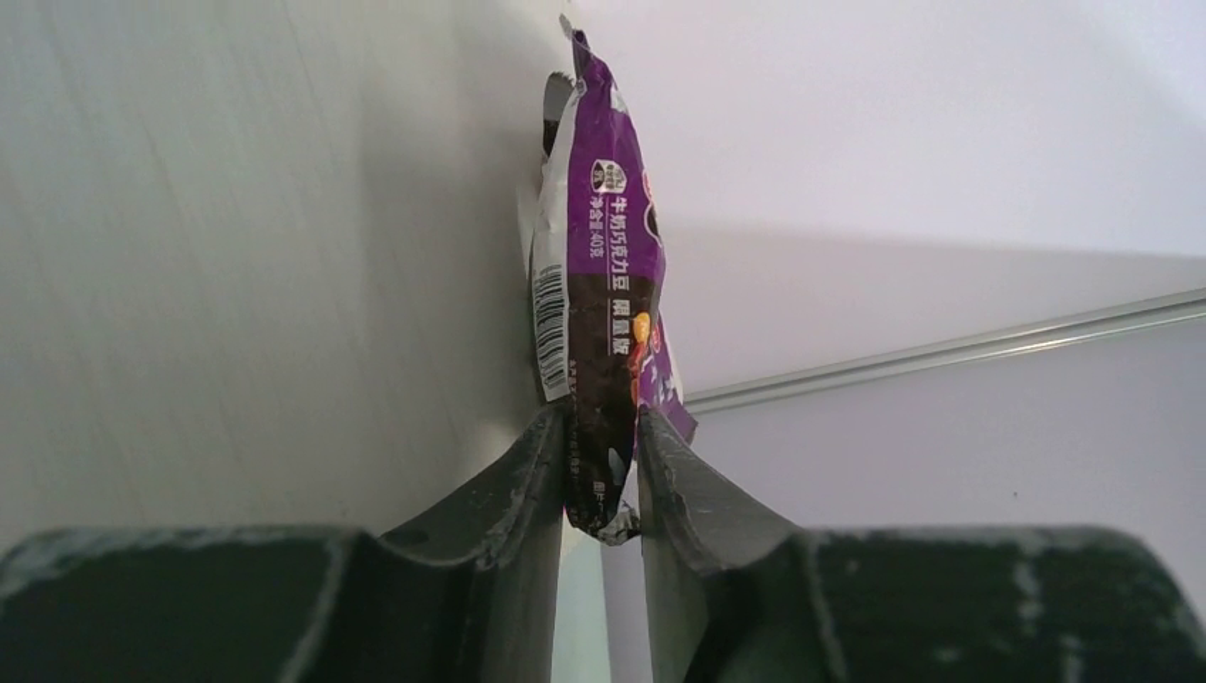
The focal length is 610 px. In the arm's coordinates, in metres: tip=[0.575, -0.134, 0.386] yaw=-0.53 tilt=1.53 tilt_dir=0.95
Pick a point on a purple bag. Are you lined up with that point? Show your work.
Purple bag: at (605, 362)
Spot straight below the gripper: (514, 437)
Offset right in the image ≈ -0.018 m (as if seen from straight overhead; perspective puts the point's pixel right of the landing spot)
Offset up in the image ≈ 0.003 m
Image right, in the arm's axes = (cos(yaw), sin(yaw)) = (cos(-0.53), sin(-0.53)) = (0.863, -0.506)
Image up, in the arm's axes = (-sin(yaw), cos(yaw)) = (0.506, 0.863)
Move = offset right * image right + offset up * image up = -0.018 * (0.863, -0.506) + 0.003 * (0.506, 0.863) = (-0.014, 0.012) m
Target = tip + move = (0.575, -0.134) + (-0.014, 0.012) = (0.561, -0.122) m
Length of the move = sqrt((-0.014)^2 + 0.012^2) = 0.018 m
Lined up (within 0.02 m)? 0.018 < 0.02, so yes
